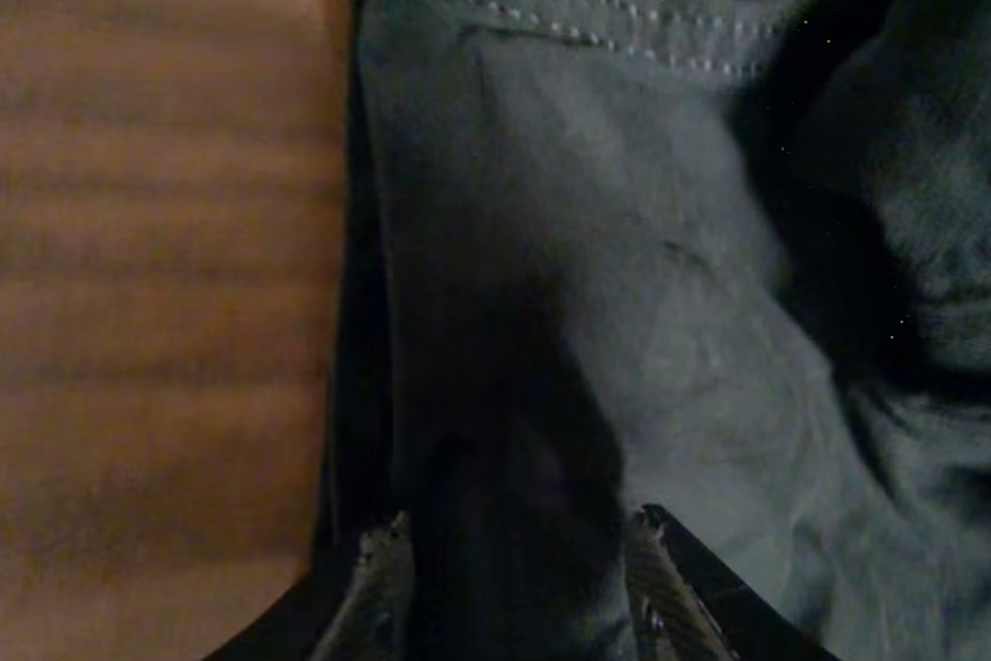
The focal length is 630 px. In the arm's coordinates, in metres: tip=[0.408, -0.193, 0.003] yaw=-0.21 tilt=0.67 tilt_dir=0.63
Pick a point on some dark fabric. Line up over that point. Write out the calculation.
Dark fabric: at (744, 193)
Where the gripper would land: (509, 535)
Offset right in the picture ~ 0.048 m
Offset up in the picture ~ 0.058 m
Picture right, in the arm's axes = (cos(yaw), sin(yaw)) = (cos(-0.21), sin(-0.21)) = (0.978, -0.208)
Picture up, in the arm's axes = (-sin(yaw), cos(yaw)) = (0.208, 0.978)
Move = offset right * picture right + offset up * picture up = 0.048 * (0.978, -0.208) + 0.058 * (0.208, 0.978) = (0.059, 0.047) m
Goal = tip + move = (0.408, -0.193) + (0.059, 0.047) = (0.467, -0.146) m
Length of the move = sqrt(0.059**2 + 0.047**2) = 0.075 m
Lined up to begin with (within 0.02 m)? 0.075 >= 0.02, so no
